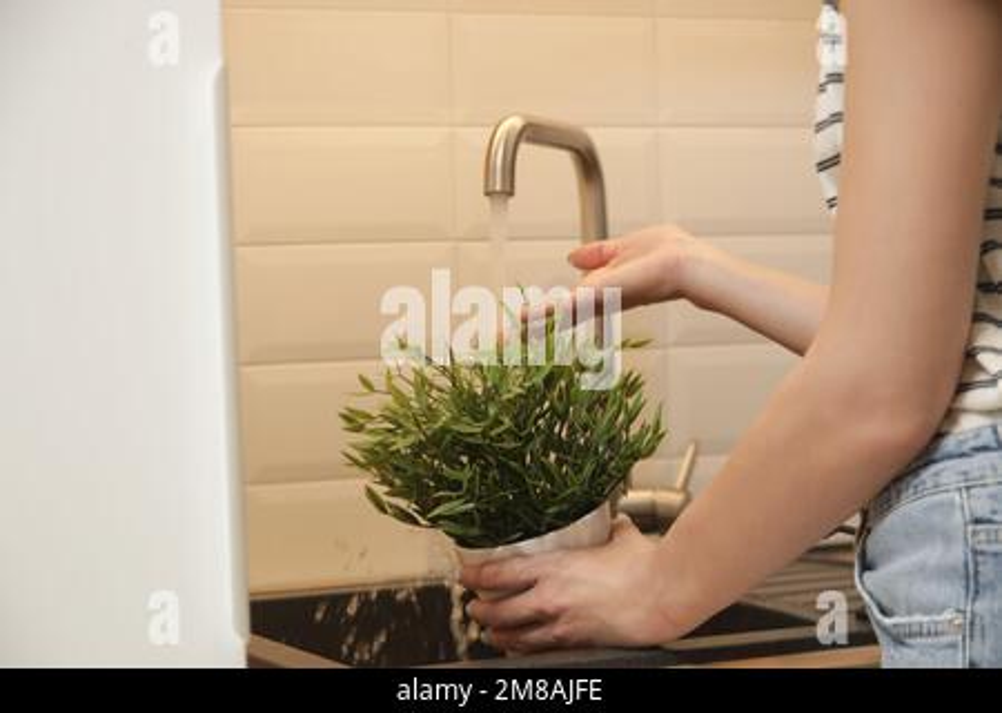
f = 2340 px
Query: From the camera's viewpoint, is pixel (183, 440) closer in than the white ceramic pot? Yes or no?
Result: yes
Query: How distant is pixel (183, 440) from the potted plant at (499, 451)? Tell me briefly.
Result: approx 1.1 feet
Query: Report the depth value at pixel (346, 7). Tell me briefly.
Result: Roughly 8.0 feet from the viewpoint.
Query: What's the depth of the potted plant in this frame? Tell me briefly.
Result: The depth is 5.4 feet.
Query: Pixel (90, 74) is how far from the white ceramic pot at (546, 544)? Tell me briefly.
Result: roughly 1.7 feet
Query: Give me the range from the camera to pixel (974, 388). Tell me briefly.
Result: The depth is 4.6 feet.
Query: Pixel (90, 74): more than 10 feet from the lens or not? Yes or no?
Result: no
